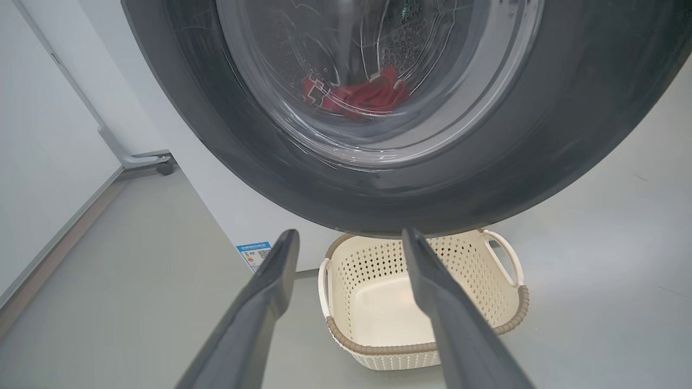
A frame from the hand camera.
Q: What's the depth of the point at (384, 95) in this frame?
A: 41.3 cm
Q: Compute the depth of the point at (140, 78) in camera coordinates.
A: 30.0 cm
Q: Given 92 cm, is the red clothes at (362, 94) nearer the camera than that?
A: Yes
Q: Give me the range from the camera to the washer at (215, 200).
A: 43.2 cm
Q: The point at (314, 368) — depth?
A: 44.1 cm
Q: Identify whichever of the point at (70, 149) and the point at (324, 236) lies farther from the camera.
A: The point at (70, 149)
